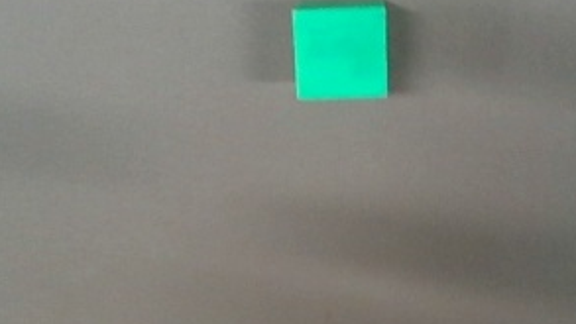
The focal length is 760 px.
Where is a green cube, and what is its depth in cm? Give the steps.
Location: (341, 34)
Edge pixels: (341, 0), (341, 99)
Size in pixels = 99 - 0 = 99 px
Physical size ≈ 3.6 cm
Depth = focal length * physical size / size in pixels = 760 * 3.6 / 99 = 27.6 cm
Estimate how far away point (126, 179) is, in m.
0.33
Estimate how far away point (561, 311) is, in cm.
34.4
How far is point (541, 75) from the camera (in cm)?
31.0
